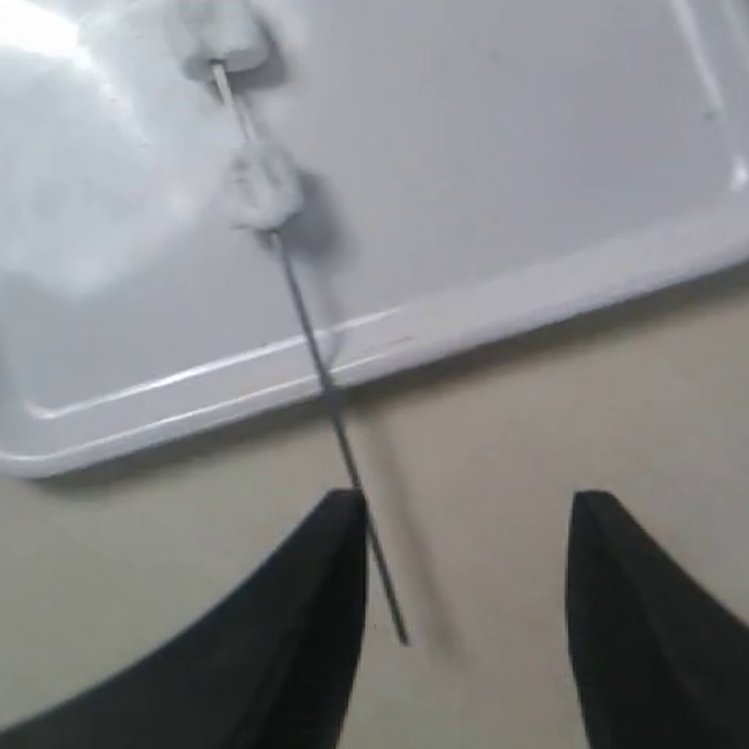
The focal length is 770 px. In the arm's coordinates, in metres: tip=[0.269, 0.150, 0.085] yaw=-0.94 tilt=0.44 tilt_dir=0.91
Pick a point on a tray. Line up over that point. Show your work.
Tray: at (523, 164)
Spot straight below the gripper: (510, 480)
Gap right in the image ≈ 0.001 m
Gap up in the image ≈ 0.092 m
Image right, in the arm's axes = (cos(yaw), sin(yaw)) = (cos(-0.94), sin(-0.94)) = (0.590, -0.808)
Image up, in the arm's axes = (-sin(yaw), cos(yaw)) = (0.808, 0.590)
Move = gap right × image right + gap up × image up = 0.001 × (0.590, -0.808) + 0.092 × (0.808, 0.590) = (0.075, 0.053) m
Goal = tip + move = (0.269, 0.150) + (0.075, 0.053) = (0.344, 0.203) m
Distance to move = √(0.075² + 0.053²) = 0.092 m
Already lined up (within 0.02 m)? 0.092 ≥ 0.02, so no
